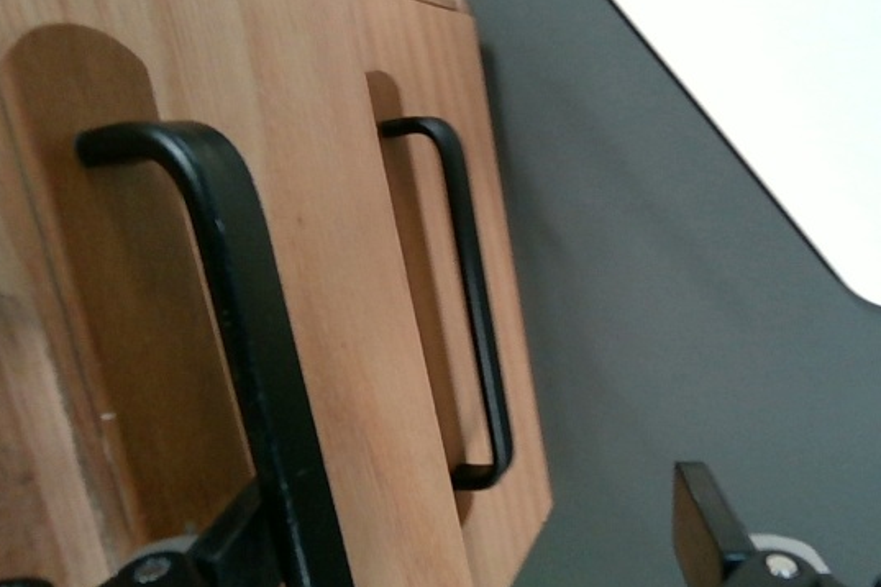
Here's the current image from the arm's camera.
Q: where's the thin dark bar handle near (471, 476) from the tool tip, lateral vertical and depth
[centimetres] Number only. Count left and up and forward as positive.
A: +1.4, -6.5, +12.9
